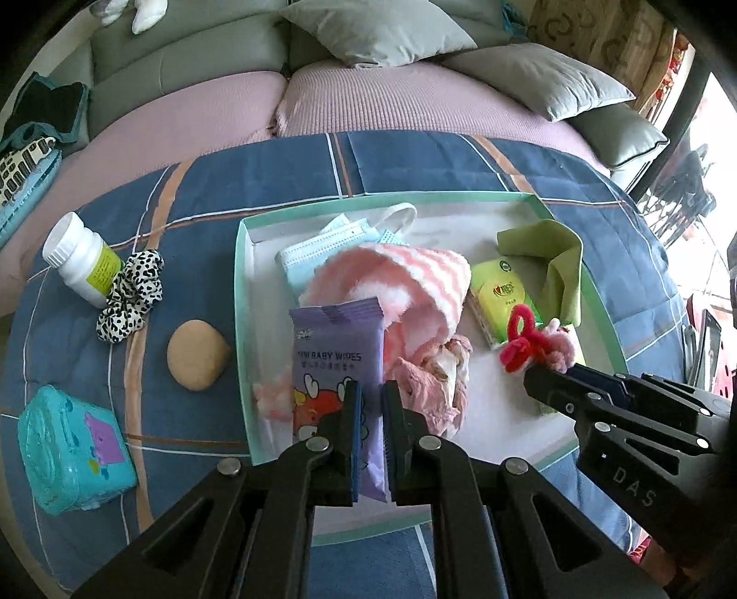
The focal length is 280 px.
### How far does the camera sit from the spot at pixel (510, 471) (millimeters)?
59 millimeters

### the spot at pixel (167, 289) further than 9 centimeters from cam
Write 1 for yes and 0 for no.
1

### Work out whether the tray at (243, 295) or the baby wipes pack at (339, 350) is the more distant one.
the tray

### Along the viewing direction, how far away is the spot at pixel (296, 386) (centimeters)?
12.5 centimeters

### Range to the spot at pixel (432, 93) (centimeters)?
40.5 centimeters

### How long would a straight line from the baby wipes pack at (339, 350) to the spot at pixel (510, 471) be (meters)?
0.082 meters

